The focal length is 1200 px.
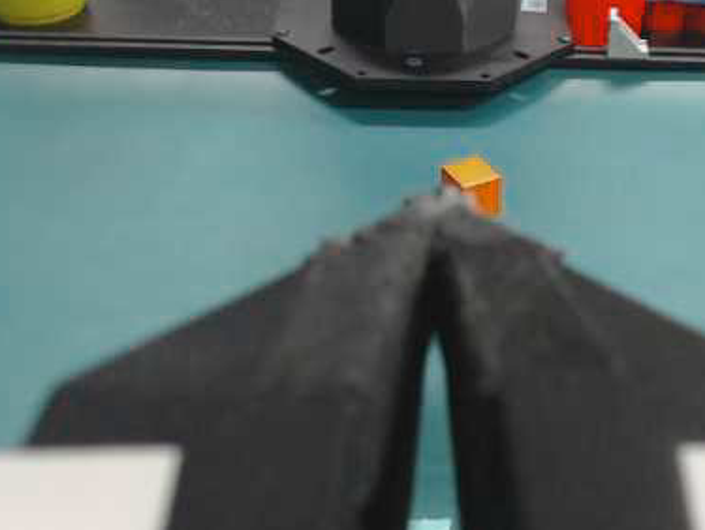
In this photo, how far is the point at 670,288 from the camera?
61.4 cm

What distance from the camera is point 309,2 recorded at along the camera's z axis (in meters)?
0.84

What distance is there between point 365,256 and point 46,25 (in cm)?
80.2

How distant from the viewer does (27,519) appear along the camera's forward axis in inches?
2.52

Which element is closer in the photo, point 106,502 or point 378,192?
point 106,502

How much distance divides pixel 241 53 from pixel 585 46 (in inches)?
9.44

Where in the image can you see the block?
(470, 187)

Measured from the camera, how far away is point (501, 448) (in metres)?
0.07

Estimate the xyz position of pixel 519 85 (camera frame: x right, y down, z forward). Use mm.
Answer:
(112, -120, 789)

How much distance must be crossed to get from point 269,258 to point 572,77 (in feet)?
0.93

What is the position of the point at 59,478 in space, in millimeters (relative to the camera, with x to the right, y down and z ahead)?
(-16, 12, 67)

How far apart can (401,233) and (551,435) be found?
0.04 meters

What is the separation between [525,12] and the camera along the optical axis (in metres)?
0.84

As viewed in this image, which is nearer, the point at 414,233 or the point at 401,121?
the point at 414,233

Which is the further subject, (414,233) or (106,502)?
(414,233)

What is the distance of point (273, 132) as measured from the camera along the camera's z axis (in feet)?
2.42

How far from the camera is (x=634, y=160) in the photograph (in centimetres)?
71.8

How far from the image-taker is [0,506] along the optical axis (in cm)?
6.5
